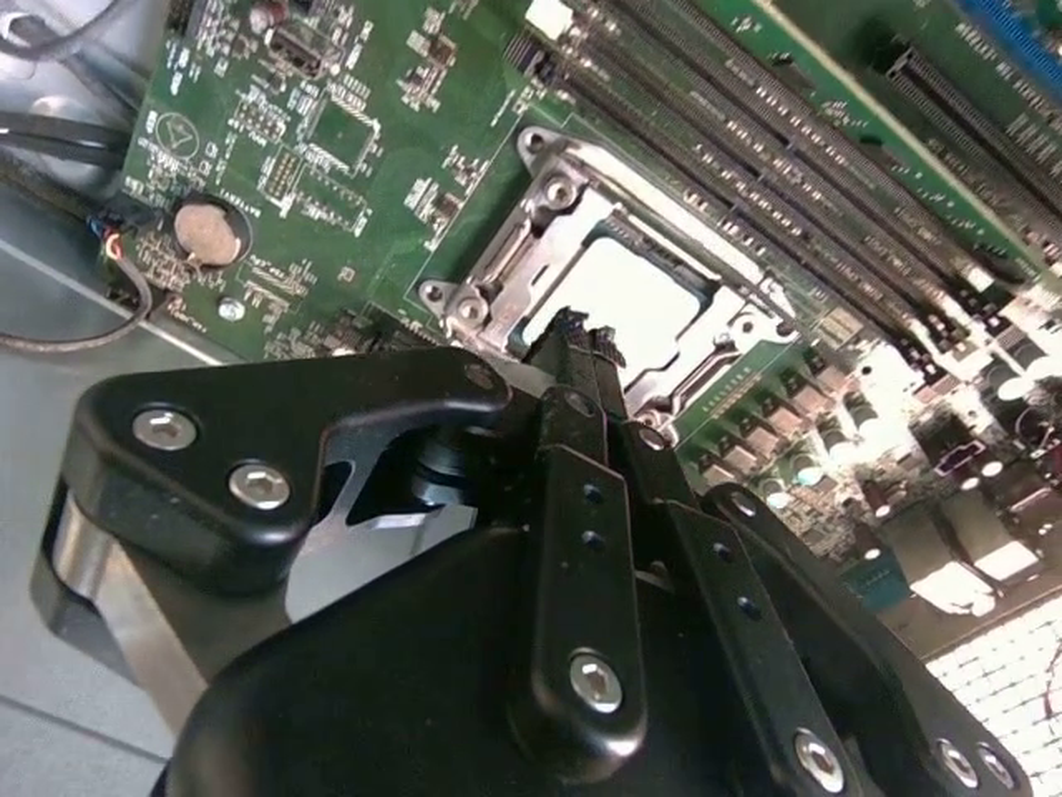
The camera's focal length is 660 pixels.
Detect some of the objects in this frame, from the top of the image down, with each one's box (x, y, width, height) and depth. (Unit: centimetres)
black cable: [0, 0, 138, 61], 19.1 cm
green motherboard: [123, 0, 939, 472], 18.9 cm
black cable: [0, 111, 129, 38], 19.7 cm
black cable: [0, 131, 124, 38], 20.2 cm
black cable: [0, 148, 98, 74], 21.7 cm
black cable: [0, 256, 154, 98], 20.1 cm

